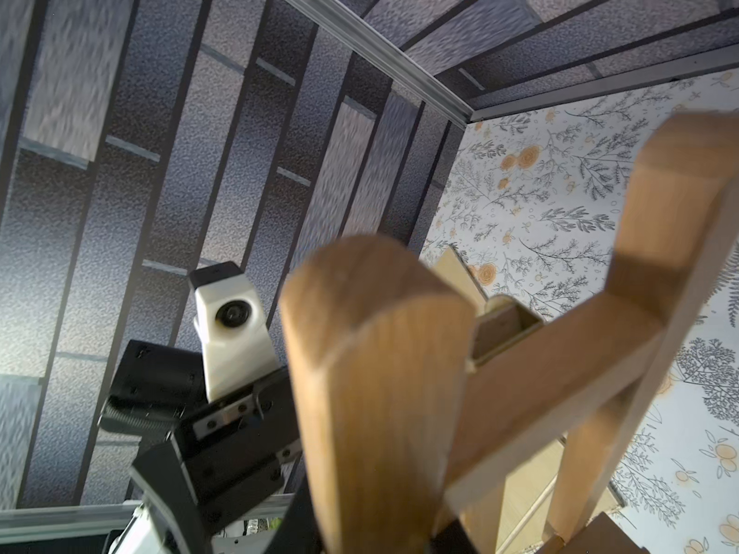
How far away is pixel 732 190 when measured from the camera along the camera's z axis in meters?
0.058

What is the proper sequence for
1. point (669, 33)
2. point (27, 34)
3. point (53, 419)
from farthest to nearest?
point (53, 419) → point (27, 34) → point (669, 33)

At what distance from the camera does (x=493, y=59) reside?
552 millimetres

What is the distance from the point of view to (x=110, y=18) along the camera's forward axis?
1.532 feet

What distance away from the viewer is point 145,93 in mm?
503

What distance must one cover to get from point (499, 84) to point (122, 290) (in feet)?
2.597

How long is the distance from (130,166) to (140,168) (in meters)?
0.015

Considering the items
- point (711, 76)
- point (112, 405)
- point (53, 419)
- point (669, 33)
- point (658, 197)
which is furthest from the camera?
point (53, 419)

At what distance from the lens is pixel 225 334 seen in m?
0.191

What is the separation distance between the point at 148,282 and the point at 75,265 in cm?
10.4

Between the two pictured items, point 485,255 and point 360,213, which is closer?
point 485,255

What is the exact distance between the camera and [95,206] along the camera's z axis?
0.509m

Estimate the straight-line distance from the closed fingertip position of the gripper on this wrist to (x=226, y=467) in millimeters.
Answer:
150

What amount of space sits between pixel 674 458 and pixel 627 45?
0.480m

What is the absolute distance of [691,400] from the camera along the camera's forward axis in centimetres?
30.5

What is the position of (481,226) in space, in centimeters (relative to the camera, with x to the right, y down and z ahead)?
(21.4, -8.9, 59.5)

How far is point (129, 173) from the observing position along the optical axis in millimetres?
517

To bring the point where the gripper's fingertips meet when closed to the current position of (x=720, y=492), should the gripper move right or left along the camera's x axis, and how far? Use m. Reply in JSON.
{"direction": "right", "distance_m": 0.313}

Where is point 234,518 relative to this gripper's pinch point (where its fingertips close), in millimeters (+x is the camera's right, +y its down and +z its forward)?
(-85, 90, 98)

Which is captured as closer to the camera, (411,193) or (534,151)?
(534,151)

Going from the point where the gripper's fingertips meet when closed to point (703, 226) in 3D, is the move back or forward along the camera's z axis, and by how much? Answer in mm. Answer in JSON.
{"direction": "back", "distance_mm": 34}

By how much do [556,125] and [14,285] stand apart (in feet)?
2.970

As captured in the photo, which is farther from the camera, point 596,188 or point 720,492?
point 596,188

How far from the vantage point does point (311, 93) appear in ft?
2.005

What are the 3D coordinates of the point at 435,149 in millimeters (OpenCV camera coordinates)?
(161, -291, 761)

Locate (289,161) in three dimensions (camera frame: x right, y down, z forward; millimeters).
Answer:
(-159, -216, 621)

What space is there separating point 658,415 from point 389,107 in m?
0.656
